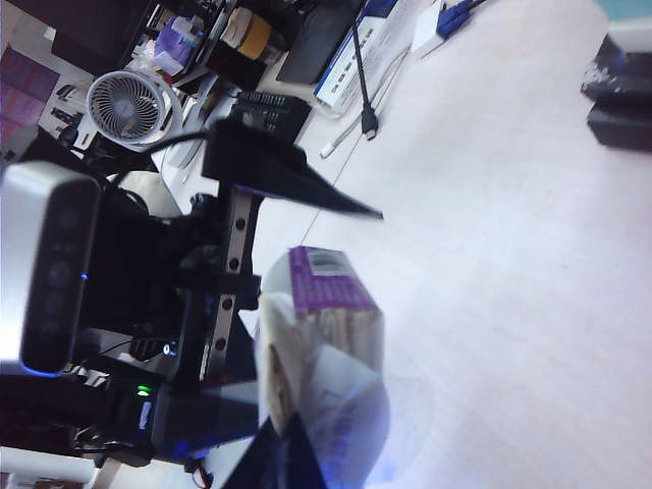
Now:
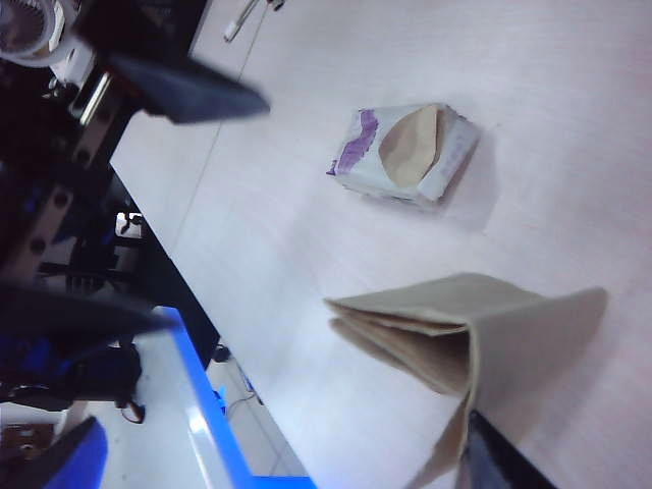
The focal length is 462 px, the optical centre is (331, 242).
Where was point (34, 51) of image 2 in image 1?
[144, 139]
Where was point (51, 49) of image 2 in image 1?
[159, 139]
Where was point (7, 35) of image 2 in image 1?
[125, 125]
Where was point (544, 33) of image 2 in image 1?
[600, 201]
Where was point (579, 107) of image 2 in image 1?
[628, 265]
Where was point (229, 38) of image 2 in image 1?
[325, 155]
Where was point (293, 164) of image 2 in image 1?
[376, 271]
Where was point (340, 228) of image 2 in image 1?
[417, 333]
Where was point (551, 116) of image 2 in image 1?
[605, 269]
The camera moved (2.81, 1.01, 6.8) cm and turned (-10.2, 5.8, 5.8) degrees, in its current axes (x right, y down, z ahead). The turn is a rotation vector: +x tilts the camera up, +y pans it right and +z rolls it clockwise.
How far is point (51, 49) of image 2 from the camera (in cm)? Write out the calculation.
Same point in image 1: (159, 139)
Lens distortion: small
Without the rotation = (159, 139) rotated by (10.2, -5.8, -5.8) degrees = (77, 64)
Shift in x = 77 − 51 = 26 px
Pixels from centre = 77 − 331 = -254 px
Depth = (focal length × move right − pixels from centre × move ahead) ÷ shift = (462 × 2.81 − (-254) × 6.8) ÷ 26 = (1298.22 − (-1727.2)) ÷ 26 = 3025.42 ÷ 26 = 116.4 cm
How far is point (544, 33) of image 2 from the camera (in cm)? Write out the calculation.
Same point in image 1: (600, 201)
Lens distortion: small
Without the rotation = (600, 201) rotated by (10.2, -5.8, -5.8) degrees = (540, 96)
Shift in y = 96 − 33 = 63 px
Pixels from centre = 96 − 242 = -146 px
Depth = (focal length × move down − pixels from centre × move ahead) ÷ shift = (462 × 1.01 − (-146) × 6.8) ÷ 63 = (466.62 − (-992.8)) ÷ 63 = 1459.42 ÷ 63 = 23.2 cm
